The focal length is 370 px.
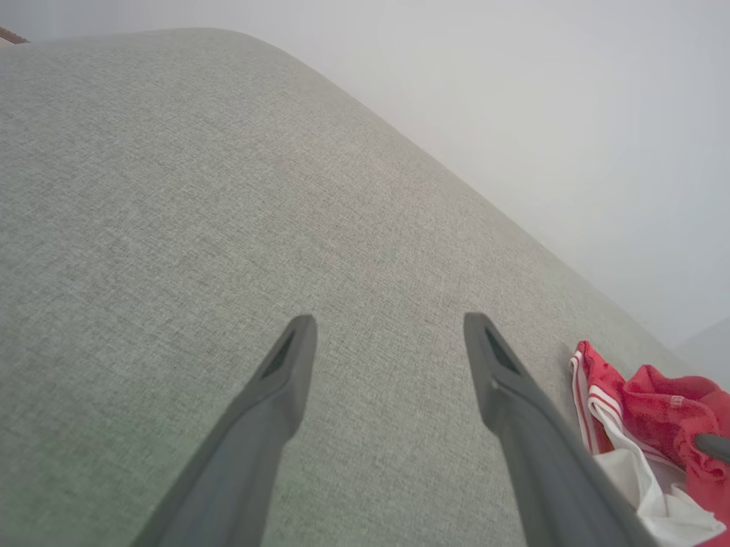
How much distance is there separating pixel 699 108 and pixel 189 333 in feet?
2.30

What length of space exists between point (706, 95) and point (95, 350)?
733mm

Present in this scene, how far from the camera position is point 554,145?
0.57 m

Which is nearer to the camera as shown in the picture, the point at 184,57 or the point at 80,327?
the point at 80,327

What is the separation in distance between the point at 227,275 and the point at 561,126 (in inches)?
22.74

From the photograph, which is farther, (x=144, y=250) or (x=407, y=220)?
(x=407, y=220)

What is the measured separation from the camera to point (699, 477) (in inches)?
7.49

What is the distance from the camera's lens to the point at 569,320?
32.5 centimetres

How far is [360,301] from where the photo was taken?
21.5 centimetres

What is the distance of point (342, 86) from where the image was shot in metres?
0.61

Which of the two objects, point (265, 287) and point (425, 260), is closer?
point (265, 287)

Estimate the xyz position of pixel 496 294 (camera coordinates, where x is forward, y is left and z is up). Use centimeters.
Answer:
(28.7, -10.3, -1.6)

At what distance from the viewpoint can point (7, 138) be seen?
0.573ft

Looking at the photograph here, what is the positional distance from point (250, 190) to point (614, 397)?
27.8cm

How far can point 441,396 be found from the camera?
20.4 cm

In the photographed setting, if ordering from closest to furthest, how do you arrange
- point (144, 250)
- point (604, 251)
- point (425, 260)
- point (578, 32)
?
point (144, 250)
point (425, 260)
point (578, 32)
point (604, 251)

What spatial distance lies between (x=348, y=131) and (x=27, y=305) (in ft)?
0.92

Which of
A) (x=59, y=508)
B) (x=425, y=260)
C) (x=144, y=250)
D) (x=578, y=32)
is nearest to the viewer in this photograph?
(x=59, y=508)

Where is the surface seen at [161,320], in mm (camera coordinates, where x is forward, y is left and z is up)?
(160, 83, -19)

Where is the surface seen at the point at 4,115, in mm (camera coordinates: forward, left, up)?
(183, 174, 76)

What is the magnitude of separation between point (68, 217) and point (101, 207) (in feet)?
0.05

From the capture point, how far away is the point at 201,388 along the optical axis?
15.4 cm

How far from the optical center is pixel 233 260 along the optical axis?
19.2cm
